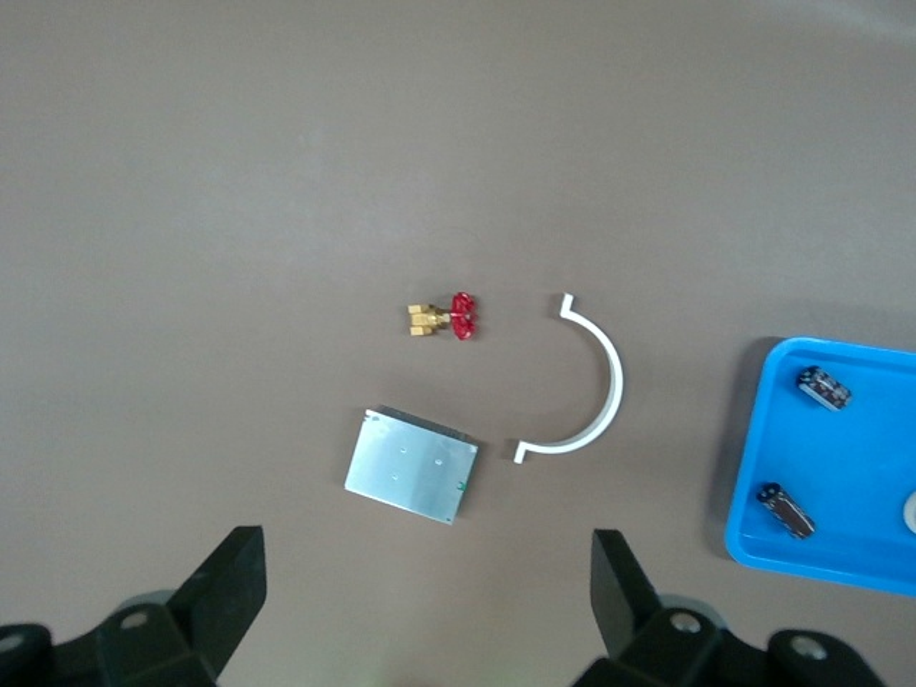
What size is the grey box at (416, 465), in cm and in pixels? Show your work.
True size ~ 13.2 cm
Edges: (356, 445), (467, 482)
Size in the image = sqrt((467 - 356)**2 + (482 - 445)**2) = 117 px
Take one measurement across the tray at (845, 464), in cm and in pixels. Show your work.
True size ~ 26.0 cm
Edges: (817, 579), (855, 344)
Size in the image = sqrt((855 - 817)**2 + (579 - 344)**2) = 238 px
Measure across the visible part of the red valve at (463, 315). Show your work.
True size ~ 5.1 cm
Edges: (463, 292), (463, 339)
Size in the image = 339 - 292 = 47 px
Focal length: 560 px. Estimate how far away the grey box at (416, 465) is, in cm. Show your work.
Distance = focal length * true size / size in the image = 560 * 13.2 / 117 = 63.2 cm
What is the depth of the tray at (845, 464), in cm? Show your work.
Distance = focal length * true size / size in the image = 560 * 26.0 / 238 = 61.2 cm
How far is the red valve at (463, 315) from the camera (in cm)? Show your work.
Distance = focal length * true size / size in the image = 560 * 5.1 / 47 = 60.8 cm
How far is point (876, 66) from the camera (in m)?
0.574
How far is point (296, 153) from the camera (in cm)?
62.8
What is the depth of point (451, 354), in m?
0.642
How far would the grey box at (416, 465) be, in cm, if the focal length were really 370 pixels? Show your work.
Distance = focal length * true size / size in the image = 370 * 13.2 / 117 = 41.7 cm
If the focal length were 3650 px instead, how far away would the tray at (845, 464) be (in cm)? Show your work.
Distance = focal length * true size / size in the image = 3650 * 26.0 / 238 = 398.7 cm
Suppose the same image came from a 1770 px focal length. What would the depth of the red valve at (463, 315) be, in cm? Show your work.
Distance = focal length * true size / size in the image = 1770 * 5.1 / 47 = 192.1 cm
